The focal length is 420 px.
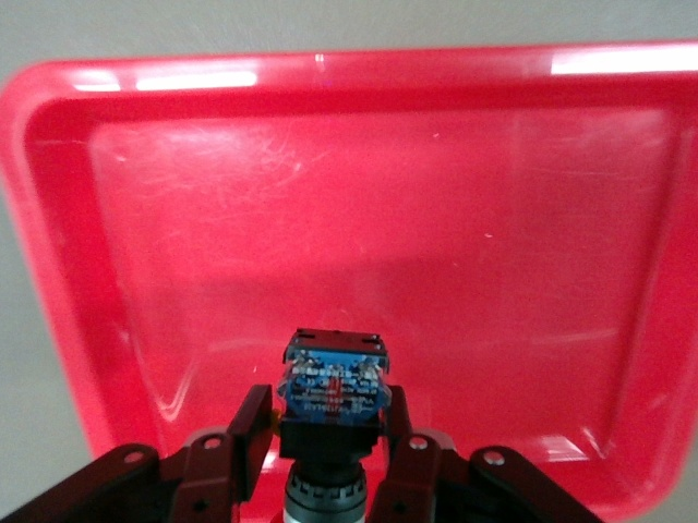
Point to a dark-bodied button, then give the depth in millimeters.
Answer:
(325, 441), 134 millimeters

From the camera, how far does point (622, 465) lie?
263 millimetres

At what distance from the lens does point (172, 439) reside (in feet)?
0.862

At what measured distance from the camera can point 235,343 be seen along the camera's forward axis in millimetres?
240

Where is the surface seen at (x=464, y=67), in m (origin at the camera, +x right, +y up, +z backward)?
(0.044, 0.079, -0.166)

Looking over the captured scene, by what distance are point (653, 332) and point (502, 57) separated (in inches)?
6.93

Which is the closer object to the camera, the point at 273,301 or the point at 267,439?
the point at 267,439

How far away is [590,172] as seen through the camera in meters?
0.209

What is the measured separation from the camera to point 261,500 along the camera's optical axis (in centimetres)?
26.2

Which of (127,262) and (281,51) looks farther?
(127,262)

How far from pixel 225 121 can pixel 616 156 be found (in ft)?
0.624

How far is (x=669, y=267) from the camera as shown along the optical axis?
0.220m

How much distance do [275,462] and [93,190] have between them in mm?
193

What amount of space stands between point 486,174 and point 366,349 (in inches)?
4.55

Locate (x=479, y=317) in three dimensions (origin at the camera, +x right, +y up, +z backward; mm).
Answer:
(71, -29, -237)

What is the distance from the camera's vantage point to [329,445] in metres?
0.134

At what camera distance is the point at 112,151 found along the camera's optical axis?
0.200m

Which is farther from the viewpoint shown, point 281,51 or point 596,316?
point 596,316
